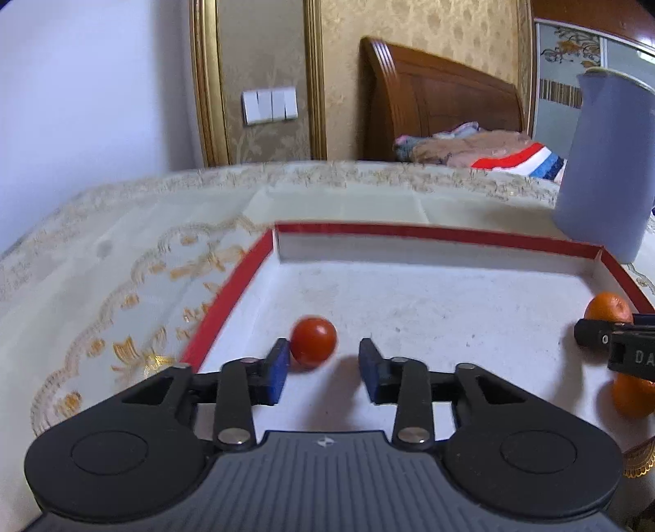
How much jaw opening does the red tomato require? 2.4 centimeters
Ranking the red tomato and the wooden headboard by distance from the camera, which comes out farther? the wooden headboard
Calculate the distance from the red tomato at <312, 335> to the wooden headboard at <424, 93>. 128.1 centimeters
